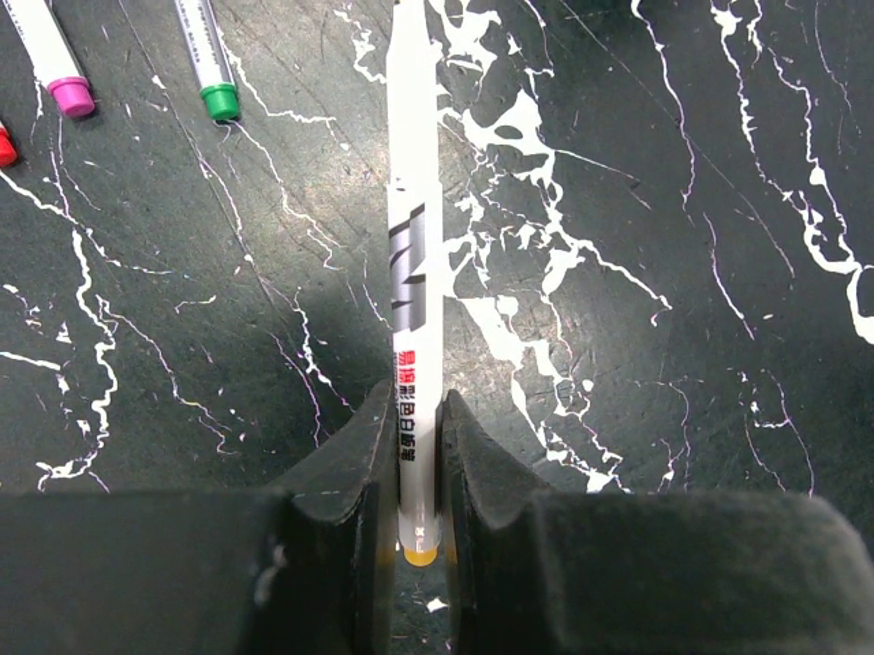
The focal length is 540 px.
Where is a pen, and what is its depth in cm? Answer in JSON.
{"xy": [56, 68], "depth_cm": 14.9}
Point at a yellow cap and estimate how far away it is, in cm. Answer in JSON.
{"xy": [424, 556], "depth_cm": 12.8}
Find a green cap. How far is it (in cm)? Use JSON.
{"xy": [220, 96], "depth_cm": 15.8}
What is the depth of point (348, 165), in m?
0.175
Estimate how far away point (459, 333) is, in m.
0.187
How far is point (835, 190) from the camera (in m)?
0.208
